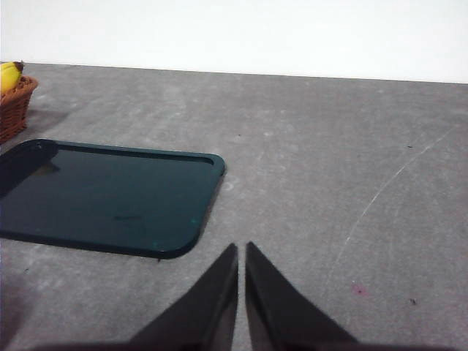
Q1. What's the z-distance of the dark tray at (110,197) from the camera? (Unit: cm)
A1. 33.8

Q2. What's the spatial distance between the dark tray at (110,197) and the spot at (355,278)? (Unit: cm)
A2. 24.3

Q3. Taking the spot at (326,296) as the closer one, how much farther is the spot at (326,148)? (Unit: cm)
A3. 19.2

